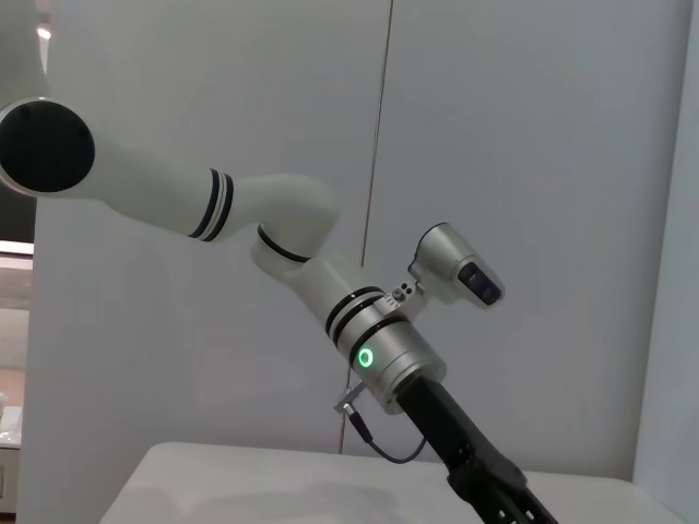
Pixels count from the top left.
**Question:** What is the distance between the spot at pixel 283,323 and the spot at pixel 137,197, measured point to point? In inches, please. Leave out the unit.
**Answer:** 14.3

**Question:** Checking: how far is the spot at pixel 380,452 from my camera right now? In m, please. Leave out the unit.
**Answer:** 0.806

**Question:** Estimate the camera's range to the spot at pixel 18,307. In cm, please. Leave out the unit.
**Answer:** 404.9

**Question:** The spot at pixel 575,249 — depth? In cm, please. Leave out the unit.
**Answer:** 81.9

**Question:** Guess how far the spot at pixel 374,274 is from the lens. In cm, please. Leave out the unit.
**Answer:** 79.7

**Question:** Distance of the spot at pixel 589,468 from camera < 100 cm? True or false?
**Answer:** true

